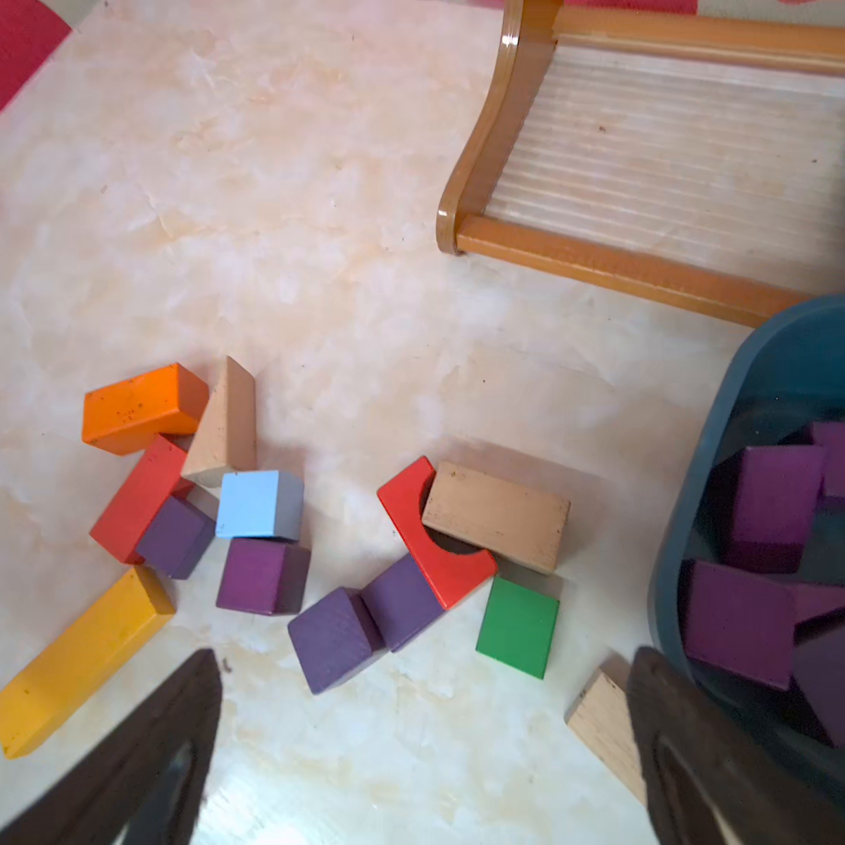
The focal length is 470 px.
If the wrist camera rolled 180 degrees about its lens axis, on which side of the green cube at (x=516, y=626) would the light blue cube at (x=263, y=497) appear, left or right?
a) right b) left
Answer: a
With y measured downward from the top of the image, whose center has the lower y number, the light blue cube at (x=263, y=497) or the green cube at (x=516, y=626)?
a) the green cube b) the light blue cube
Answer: b
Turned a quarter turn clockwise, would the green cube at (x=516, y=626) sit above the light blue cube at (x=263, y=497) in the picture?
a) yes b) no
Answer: b
